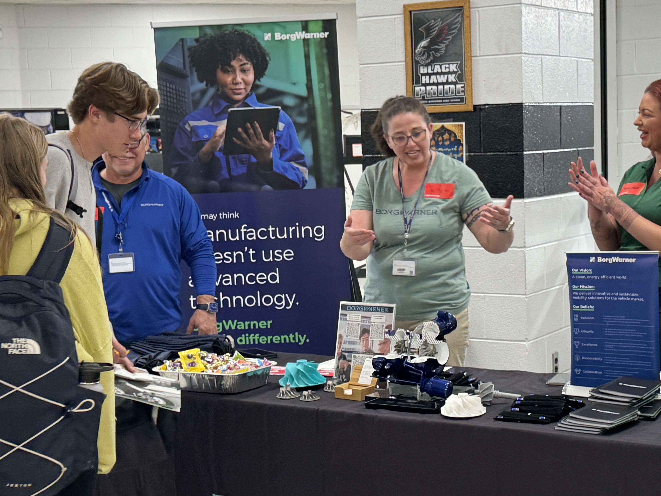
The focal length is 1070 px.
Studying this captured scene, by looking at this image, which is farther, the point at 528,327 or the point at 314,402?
the point at 528,327

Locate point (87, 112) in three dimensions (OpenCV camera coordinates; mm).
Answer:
(-616, -343, 2812)

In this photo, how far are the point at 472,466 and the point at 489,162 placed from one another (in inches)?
70.7

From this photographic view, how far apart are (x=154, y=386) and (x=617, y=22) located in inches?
184

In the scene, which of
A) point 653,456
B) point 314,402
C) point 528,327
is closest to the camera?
point 653,456

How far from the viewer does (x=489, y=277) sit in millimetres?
4082

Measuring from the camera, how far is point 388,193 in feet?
11.1

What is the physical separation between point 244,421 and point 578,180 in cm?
123

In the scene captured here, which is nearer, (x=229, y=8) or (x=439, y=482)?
(x=439, y=482)

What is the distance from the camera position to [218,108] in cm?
435

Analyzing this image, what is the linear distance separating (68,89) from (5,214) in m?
8.90

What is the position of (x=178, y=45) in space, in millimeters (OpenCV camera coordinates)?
(-599, -798, 4360)

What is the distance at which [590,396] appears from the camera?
255 cm

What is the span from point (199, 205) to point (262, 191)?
0.26 m

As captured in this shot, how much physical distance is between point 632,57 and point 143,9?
584 centimetres

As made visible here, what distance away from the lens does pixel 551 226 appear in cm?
419

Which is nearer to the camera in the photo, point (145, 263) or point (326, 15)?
point (145, 263)

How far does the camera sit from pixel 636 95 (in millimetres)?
6433

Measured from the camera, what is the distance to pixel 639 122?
3238 millimetres

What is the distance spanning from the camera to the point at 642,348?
8.42 feet

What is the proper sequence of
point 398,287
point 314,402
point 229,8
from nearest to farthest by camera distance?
1. point 314,402
2. point 398,287
3. point 229,8

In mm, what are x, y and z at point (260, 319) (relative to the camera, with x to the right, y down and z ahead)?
(-285, 291, 4395)

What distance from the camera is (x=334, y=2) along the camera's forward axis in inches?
429
